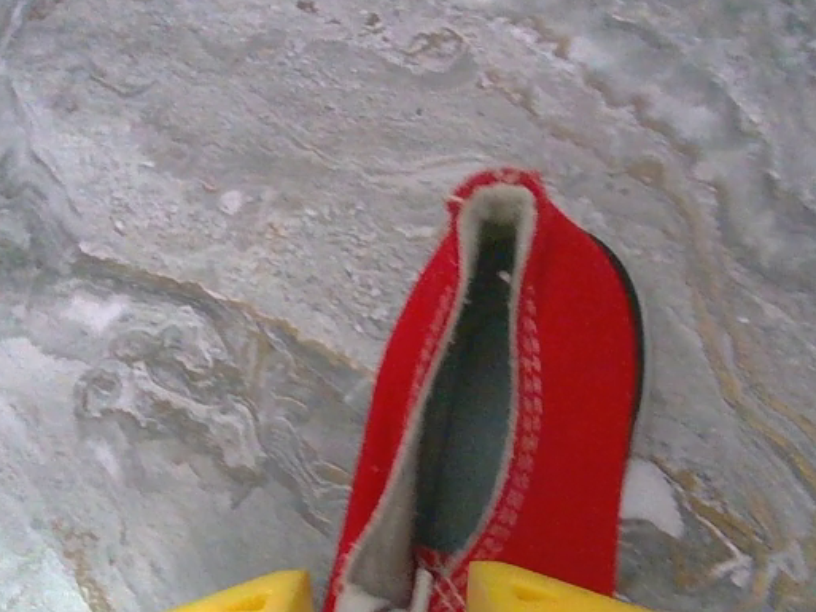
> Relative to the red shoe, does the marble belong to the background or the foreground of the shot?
the background
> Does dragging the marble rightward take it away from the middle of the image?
no
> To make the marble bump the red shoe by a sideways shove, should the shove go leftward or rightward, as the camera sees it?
rightward
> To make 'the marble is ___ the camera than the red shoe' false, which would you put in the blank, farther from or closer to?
closer to
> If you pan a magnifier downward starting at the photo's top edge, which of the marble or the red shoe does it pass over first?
the marble
